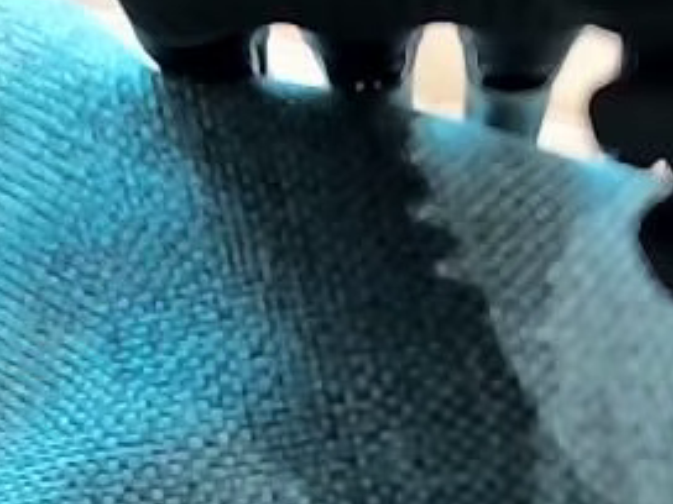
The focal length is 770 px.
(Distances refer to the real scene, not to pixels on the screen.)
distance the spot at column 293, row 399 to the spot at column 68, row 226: 4.2 centimetres
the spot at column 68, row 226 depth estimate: 12.1 centimetres
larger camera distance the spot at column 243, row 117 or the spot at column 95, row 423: the spot at column 243, row 117
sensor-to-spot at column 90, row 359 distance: 11.0 centimetres
